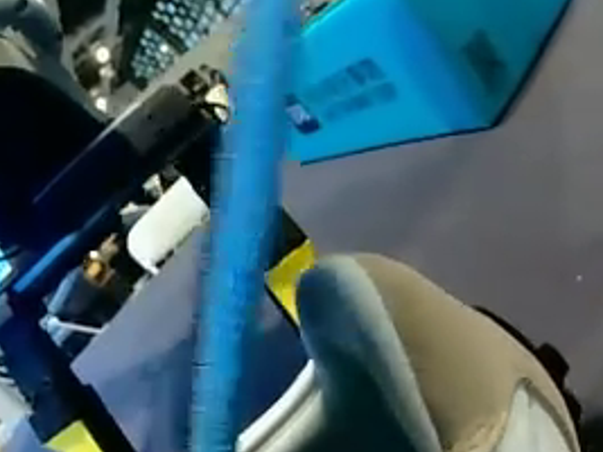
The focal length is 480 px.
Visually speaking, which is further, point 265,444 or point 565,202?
point 565,202

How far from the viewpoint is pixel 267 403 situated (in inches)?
11.16

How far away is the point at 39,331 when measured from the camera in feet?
0.533

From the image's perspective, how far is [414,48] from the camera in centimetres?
35.8

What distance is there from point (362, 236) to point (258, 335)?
0.376 ft

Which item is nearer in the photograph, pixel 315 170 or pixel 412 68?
pixel 412 68

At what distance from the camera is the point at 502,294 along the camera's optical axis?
0.225 metres

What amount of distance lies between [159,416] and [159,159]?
0.944ft

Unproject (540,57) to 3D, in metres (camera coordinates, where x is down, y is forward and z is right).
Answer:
(-0.165, 0.392, 0.234)

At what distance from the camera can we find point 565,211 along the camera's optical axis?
0.773 ft

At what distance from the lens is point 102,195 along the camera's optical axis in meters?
0.159

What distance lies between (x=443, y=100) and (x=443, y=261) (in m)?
0.164

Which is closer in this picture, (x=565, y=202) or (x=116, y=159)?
(x=116, y=159)

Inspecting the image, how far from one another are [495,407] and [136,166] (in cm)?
13.4

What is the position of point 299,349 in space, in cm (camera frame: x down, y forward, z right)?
(8.1, 31.1, 0.0)

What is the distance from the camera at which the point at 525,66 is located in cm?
38.6

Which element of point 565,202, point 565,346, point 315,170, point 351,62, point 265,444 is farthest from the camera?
point 315,170

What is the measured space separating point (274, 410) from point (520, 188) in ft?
0.747

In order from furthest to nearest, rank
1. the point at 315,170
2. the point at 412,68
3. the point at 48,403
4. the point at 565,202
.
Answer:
the point at 315,170 → the point at 412,68 → the point at 565,202 → the point at 48,403

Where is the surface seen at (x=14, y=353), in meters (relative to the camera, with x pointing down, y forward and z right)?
(0.048, 0.156, -0.111)

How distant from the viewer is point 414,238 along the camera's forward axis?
325 millimetres

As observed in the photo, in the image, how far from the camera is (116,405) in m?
0.455

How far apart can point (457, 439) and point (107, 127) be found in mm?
150
